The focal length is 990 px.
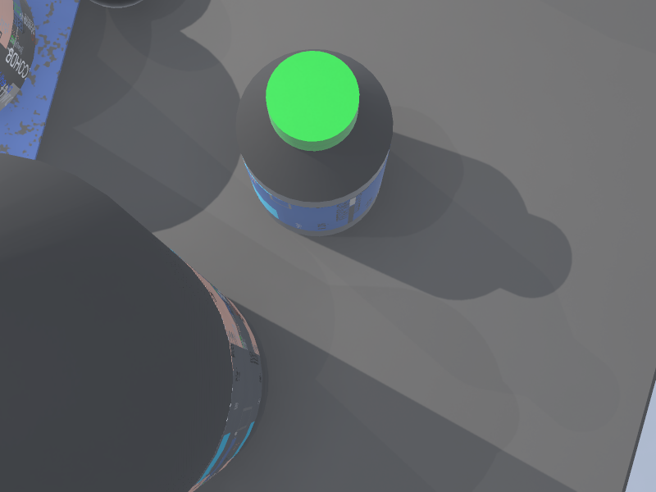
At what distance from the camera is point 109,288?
174 millimetres

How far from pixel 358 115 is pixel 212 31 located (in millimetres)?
135

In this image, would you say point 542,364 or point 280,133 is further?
point 542,364

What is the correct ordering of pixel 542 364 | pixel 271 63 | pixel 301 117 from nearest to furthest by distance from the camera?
pixel 301 117 < pixel 271 63 < pixel 542 364

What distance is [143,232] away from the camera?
0.633ft

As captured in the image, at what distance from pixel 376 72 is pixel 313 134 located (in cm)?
13.2

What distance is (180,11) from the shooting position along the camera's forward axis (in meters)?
0.442

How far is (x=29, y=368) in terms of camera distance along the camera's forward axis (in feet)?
0.499

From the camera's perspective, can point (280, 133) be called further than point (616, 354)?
No

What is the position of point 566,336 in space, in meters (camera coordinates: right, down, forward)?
(0.101, 0.039, 0.422)

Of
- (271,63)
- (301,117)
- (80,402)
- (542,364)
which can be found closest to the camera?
(80,402)

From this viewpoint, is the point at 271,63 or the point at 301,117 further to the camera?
the point at 271,63

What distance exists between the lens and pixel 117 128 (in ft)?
1.427

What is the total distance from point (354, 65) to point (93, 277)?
0.649 feet

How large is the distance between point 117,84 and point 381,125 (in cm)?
14.8

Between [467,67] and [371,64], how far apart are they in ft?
0.139

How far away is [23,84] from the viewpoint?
43.6cm

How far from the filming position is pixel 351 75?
318mm

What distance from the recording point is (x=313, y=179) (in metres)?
0.340

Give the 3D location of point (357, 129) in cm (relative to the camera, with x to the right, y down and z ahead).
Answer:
(1.0, -3.9, 33.4)

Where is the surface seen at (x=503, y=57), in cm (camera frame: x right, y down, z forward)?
(7.8, -8.3, 43.9)

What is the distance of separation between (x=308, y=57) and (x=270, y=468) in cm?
18.2

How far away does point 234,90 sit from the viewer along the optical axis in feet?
1.434
